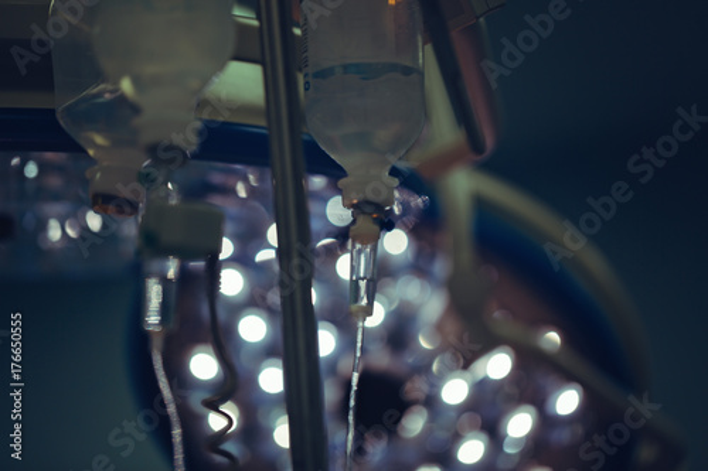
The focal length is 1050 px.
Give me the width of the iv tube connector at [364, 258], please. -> roughly 17 millimetres
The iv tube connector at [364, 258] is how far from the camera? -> roughly 737 millimetres
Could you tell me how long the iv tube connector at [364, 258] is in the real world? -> roughly 80 millimetres
